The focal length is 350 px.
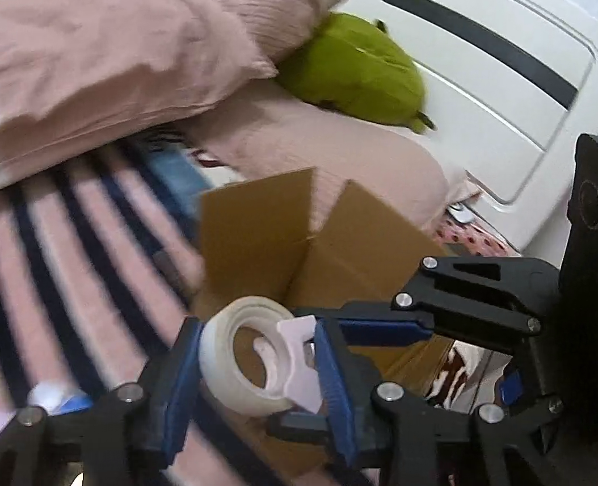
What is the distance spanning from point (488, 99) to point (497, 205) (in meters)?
0.24

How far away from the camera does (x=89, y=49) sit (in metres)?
0.37

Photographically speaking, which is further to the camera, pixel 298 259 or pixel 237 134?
pixel 237 134

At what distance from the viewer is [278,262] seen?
0.32 meters

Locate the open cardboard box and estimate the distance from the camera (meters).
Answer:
(317, 243), 0.339 meters

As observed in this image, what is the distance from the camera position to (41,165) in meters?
0.36

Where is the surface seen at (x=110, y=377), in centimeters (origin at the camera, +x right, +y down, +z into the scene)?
(-16.5, 12.2, 26.2)

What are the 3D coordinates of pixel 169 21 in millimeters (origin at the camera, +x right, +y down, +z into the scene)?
(-190, -344, 432)

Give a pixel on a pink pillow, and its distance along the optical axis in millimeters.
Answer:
[284, 4], 515 millimeters

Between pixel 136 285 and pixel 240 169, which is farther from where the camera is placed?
pixel 240 169

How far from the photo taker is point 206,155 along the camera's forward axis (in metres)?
0.57

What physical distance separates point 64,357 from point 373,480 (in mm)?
317

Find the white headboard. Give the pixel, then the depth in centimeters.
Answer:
(459,21), 61.9 centimeters

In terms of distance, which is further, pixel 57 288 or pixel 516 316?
pixel 57 288

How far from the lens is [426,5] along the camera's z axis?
0.65 m

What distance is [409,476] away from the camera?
0.173 ft

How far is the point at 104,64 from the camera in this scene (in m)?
0.38

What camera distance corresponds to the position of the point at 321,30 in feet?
2.06

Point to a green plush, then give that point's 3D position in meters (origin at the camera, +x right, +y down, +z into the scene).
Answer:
[357,70], at (0.124, -0.339, 0.623)

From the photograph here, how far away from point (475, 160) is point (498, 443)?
2.492 ft

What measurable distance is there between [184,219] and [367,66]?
1.531 ft

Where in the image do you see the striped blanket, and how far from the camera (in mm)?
(45, 306), 279 mm
